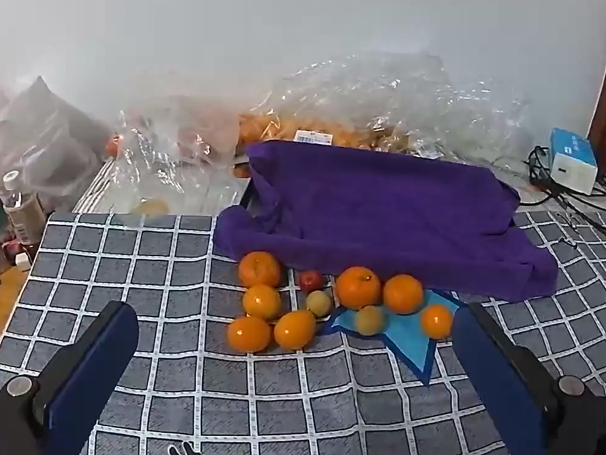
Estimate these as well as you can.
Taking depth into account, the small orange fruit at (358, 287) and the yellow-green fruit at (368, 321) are thirty-three millimetres apart.
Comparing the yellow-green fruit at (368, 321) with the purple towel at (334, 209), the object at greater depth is the purple towel.
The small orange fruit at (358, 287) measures forty-two millimetres across.
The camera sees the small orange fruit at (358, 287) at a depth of three hundred thirty-four millimetres.
